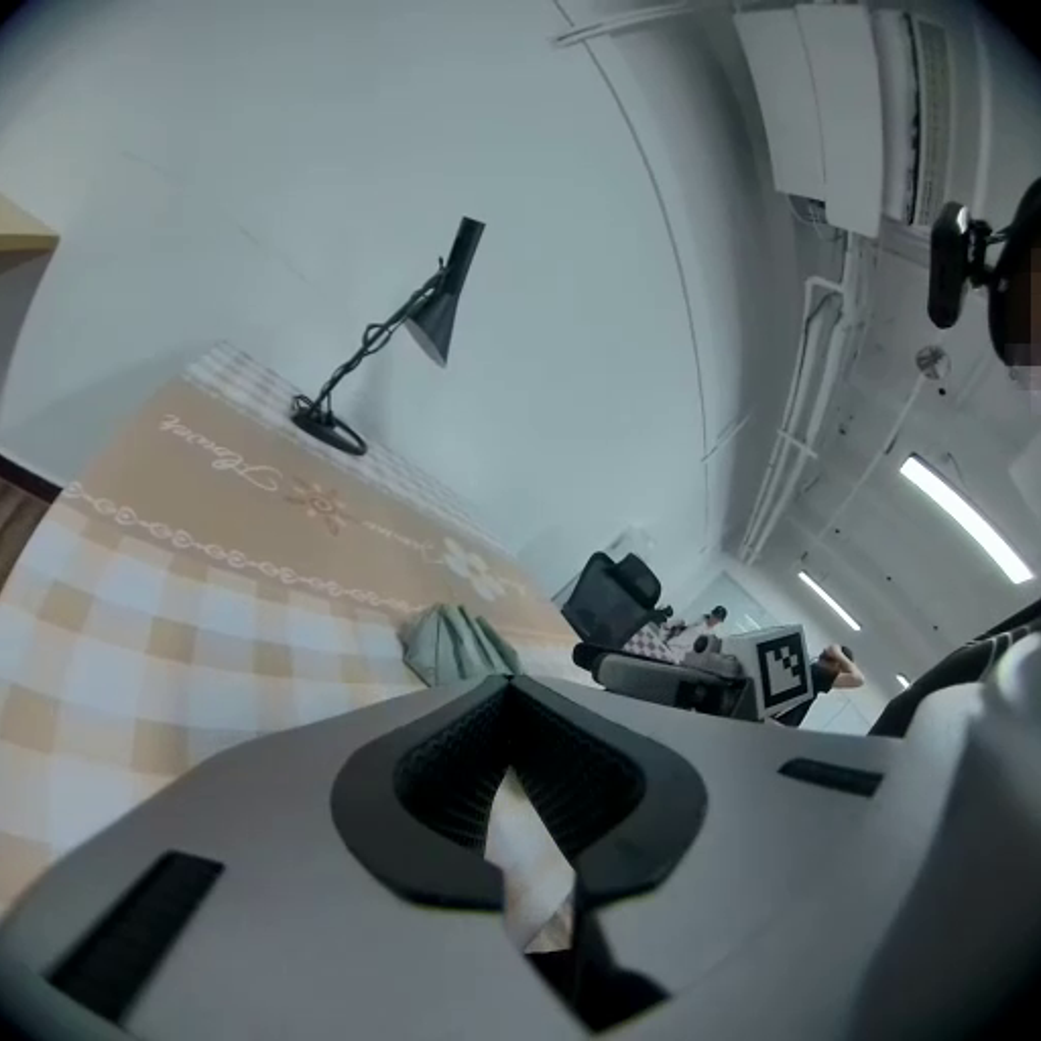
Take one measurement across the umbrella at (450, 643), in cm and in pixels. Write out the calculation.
True size: about 10.1 cm
Edge pixels: (404, 648), (503, 639)
Size in the image = sqrt((503 - 404)^2 + (648 - 639)^2) = 99 px
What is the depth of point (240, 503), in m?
0.261
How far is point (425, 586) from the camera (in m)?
0.435
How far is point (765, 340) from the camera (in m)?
1.459
